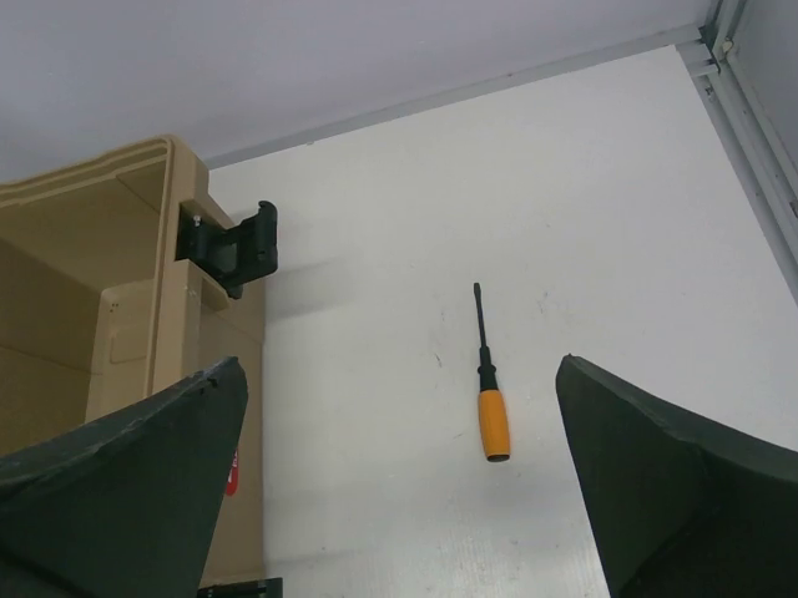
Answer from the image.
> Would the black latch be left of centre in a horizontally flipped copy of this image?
no
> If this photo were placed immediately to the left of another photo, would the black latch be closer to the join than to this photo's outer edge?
no
